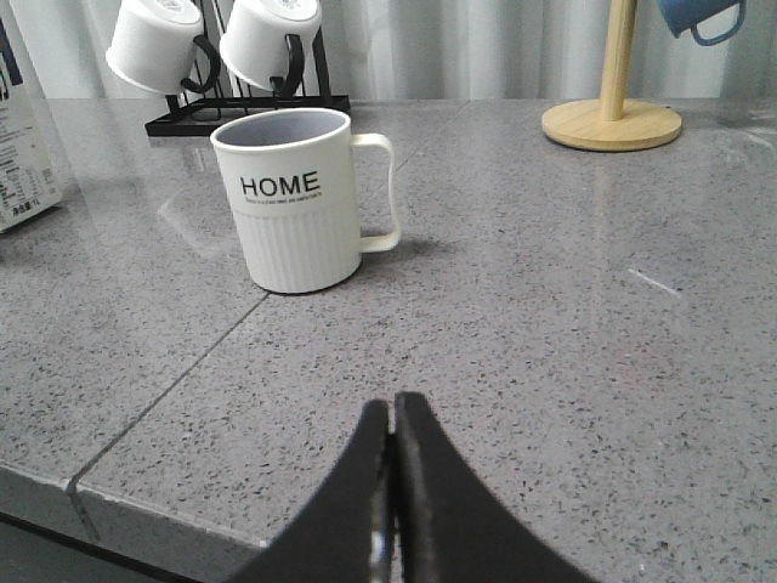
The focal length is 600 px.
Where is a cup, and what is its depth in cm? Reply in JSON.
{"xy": [284, 158], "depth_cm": 32.4}
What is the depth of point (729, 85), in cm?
69.4
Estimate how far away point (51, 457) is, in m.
0.270
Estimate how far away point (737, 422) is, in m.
0.253
